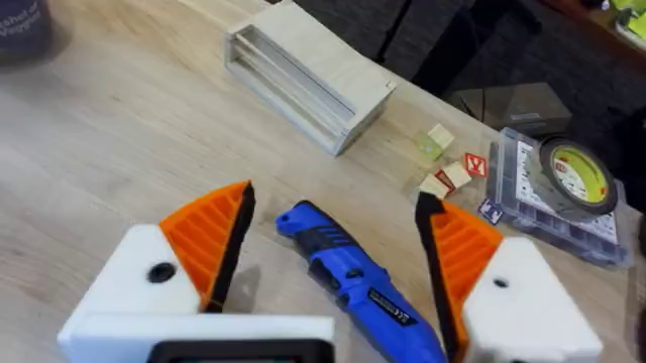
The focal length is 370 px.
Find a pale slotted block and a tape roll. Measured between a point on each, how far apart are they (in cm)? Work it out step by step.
Pale slotted block: pixel (307, 75), depth ≈ 43.1 cm
Tape roll: pixel (565, 182), depth ≈ 48.0 cm
Difference across the image ≈ 35.7 cm
Depth difference = 48.0 - 43.1 = 4.9 cm
Straight-line distance = √(difference across the image² + depth difference²) = √(35.7² + 4.9²) = 36.0 cm
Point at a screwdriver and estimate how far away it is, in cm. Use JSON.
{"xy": [347, 277], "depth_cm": 32.5}
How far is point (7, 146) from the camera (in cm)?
34.2
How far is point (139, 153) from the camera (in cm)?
37.5
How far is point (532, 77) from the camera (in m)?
2.21
